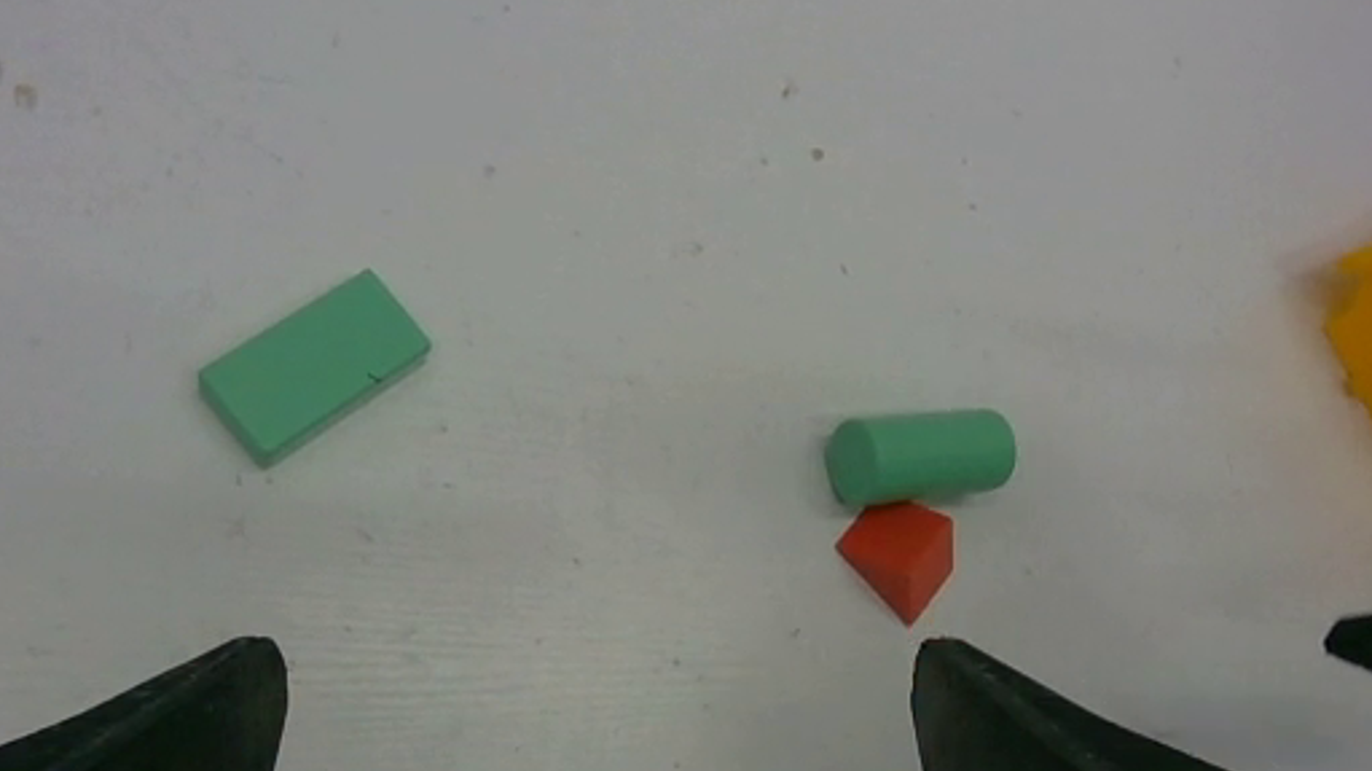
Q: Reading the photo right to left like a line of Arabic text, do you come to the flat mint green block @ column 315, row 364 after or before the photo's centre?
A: after
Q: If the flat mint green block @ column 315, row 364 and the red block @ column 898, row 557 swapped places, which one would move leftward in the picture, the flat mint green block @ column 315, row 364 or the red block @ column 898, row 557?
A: the red block
